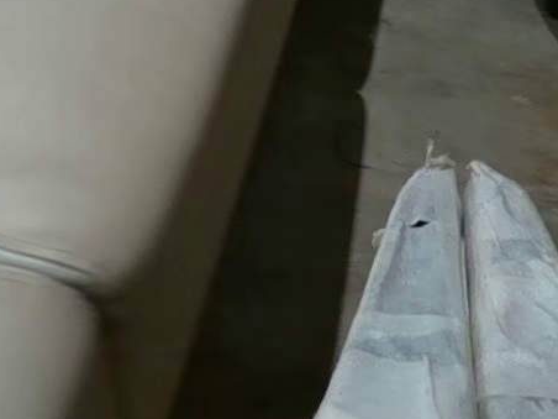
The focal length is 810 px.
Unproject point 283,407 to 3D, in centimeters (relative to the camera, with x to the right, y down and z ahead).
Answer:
(0.6, 20.8, 84.5)

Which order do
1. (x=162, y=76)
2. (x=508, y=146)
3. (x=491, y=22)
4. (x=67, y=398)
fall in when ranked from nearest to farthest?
1. (x=67, y=398)
2. (x=162, y=76)
3. (x=508, y=146)
4. (x=491, y=22)

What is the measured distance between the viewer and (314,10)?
4.520ft

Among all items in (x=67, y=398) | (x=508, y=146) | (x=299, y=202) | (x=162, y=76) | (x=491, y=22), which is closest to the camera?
(x=67, y=398)

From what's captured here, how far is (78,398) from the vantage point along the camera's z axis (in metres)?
0.390

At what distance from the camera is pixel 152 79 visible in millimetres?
528

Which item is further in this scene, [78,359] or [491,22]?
[491,22]

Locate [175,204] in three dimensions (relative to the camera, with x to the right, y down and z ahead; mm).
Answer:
(-59, -2, 487)

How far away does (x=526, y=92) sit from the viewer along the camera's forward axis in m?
1.258

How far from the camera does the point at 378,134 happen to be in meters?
1.163

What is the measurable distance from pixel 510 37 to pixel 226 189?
33.48 inches

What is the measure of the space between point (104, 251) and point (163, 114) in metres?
0.112

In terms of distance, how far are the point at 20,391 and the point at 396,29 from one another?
1112mm

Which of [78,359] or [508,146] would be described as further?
[508,146]

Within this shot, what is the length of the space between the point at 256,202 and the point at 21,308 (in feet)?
2.150

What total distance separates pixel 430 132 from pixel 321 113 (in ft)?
0.531

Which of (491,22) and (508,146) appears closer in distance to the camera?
(508,146)

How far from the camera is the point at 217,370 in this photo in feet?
2.868

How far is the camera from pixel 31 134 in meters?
0.481

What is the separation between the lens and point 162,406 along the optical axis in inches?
24.18

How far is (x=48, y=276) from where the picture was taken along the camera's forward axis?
1.388 ft

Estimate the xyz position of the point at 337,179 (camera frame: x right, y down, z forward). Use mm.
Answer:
(81, -39, 1091)

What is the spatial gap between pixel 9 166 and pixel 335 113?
0.771 m
